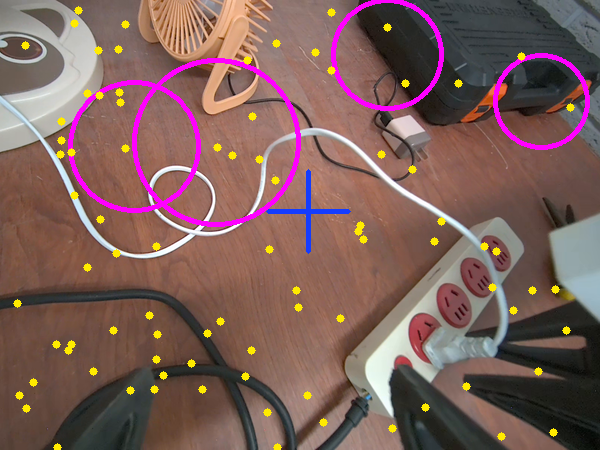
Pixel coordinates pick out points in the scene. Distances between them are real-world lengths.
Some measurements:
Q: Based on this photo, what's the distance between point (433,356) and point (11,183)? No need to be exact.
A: 362 mm.
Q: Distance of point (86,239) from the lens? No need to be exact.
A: 185 mm.
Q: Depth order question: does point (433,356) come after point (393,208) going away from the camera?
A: Nope.
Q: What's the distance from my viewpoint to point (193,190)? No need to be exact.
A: 231 mm.
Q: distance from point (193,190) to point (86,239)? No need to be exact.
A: 93 mm.
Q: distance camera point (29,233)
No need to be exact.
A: 173 mm.
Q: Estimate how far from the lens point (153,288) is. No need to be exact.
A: 186 mm.
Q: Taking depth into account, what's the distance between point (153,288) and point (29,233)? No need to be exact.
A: 104 mm.
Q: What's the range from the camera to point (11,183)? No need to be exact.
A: 184 mm.
